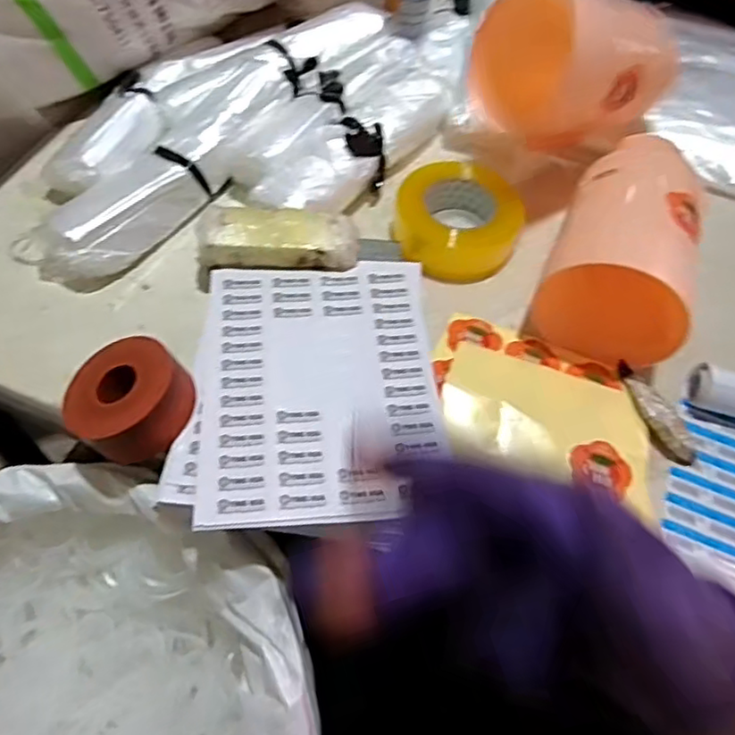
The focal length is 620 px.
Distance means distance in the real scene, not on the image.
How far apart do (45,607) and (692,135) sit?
89.1 cm

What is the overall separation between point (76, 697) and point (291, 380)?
0.35 meters

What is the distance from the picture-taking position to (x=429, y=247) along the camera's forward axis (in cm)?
67.4

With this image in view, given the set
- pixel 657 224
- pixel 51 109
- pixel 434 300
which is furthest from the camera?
pixel 51 109

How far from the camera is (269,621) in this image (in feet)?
1.68

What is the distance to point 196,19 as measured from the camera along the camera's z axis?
2.531ft

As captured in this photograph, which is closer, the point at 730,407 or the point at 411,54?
the point at 730,407

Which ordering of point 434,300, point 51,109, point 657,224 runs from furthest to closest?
point 51,109, point 434,300, point 657,224

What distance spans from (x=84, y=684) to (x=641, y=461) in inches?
21.56

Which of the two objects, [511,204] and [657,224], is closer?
[657,224]

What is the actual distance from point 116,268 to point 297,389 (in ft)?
0.80

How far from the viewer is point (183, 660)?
0.58 metres

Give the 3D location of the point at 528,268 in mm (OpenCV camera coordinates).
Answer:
(178, -110, 694)

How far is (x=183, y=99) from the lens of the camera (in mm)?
732

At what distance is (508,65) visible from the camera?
2.019 feet

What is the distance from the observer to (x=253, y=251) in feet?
2.00

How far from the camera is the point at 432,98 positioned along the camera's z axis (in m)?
0.79

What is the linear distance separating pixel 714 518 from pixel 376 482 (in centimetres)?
29.7

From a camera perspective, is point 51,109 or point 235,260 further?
point 51,109

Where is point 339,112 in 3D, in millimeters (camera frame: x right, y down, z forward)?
(-34, -309, 750)

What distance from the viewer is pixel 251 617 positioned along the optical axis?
0.51 meters

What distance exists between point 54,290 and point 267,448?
0.997 ft

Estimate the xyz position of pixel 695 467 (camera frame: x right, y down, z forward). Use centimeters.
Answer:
(29.8, 9.0, 57.7)
